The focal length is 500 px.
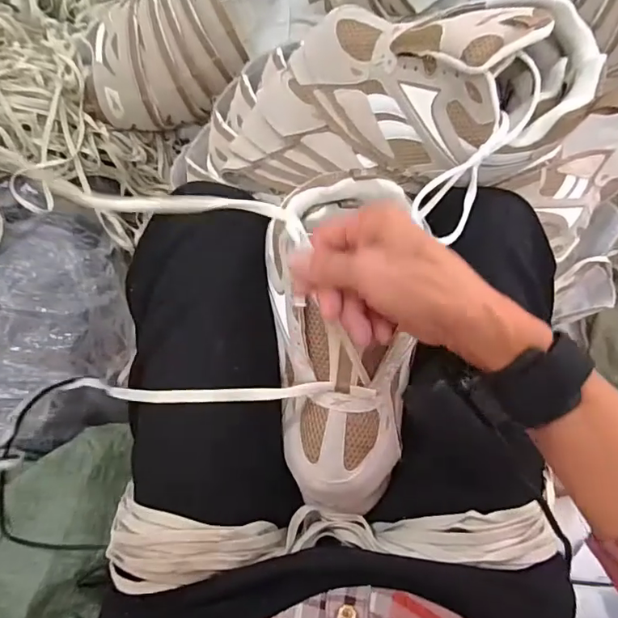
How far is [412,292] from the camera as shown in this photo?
260 millimetres

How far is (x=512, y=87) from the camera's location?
44.1 centimetres

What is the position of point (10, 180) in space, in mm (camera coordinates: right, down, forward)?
(-407, -175, 681)

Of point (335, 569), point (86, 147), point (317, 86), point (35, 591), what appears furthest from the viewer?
point (86, 147)

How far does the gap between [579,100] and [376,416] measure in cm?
26.6

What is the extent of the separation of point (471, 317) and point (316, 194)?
0.167m

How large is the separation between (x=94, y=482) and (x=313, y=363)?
16.25 inches

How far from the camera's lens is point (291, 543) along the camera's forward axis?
39.0cm

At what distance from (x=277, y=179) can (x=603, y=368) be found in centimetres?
57.8

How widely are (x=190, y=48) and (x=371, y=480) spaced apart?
2.037 ft

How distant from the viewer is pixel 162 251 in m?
0.379

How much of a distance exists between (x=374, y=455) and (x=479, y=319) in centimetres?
16.1

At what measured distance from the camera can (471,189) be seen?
376 millimetres

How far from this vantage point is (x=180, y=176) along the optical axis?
632 millimetres

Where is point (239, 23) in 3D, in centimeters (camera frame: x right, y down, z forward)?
(-11.0, -45.3, 79.7)

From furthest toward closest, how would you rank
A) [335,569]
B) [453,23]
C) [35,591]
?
[35,591], [335,569], [453,23]

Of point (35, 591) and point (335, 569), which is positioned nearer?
point (335, 569)

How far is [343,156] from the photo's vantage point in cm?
45.2

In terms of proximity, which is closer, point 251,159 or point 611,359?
point 251,159

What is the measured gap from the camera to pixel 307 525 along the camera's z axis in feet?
1.323

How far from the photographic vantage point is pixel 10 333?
24.07 inches

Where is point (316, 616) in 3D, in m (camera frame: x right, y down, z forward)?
(0.004, 0.172, 0.279)

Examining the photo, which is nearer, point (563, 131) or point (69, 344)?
point (563, 131)
